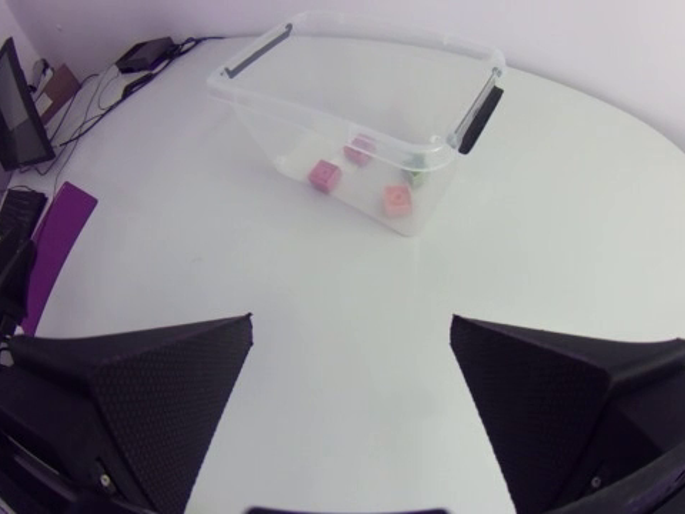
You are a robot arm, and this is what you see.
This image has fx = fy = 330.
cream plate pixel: not in frame
